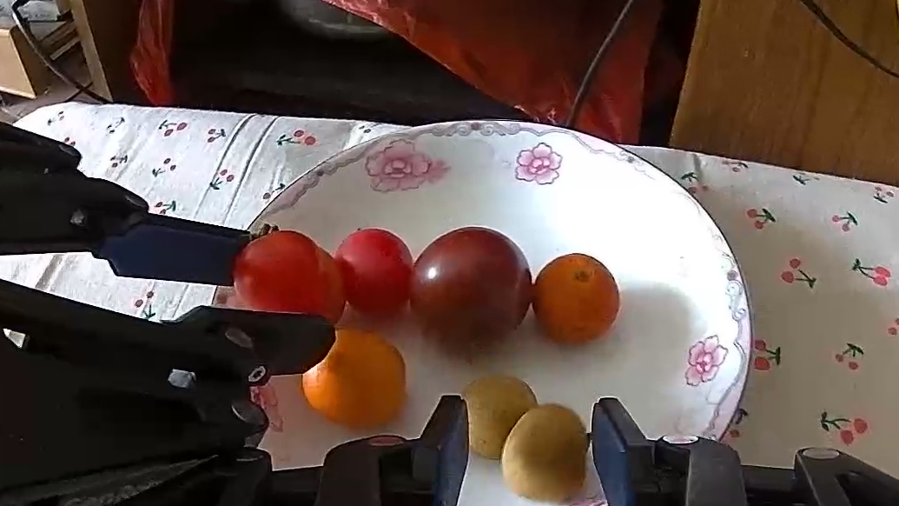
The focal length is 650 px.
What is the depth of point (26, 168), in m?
0.129
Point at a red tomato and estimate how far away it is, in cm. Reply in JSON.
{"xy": [373, 257], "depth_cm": 21.9}
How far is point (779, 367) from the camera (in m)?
0.227
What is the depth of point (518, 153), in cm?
27.0
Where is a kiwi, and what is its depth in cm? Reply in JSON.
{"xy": [542, 454], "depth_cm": 17.5}
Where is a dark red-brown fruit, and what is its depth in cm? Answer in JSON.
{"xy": [470, 289], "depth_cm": 20.1}
